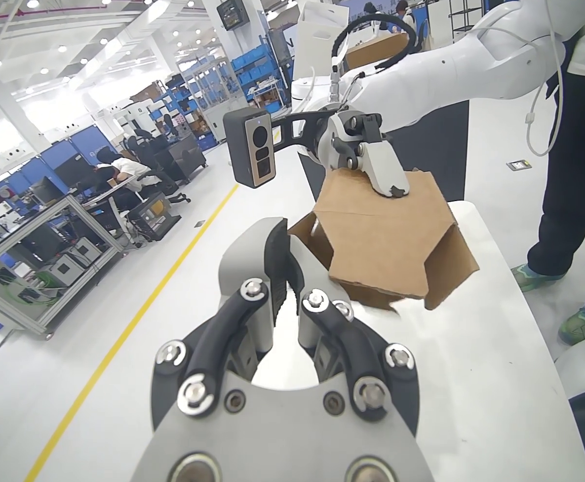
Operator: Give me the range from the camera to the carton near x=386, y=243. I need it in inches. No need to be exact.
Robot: The camera is 5 inches from the carton near x=386, y=243.
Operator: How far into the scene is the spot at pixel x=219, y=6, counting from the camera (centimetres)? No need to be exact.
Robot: Maybe 547 centimetres.
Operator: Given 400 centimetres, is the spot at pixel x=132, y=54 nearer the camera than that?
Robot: No
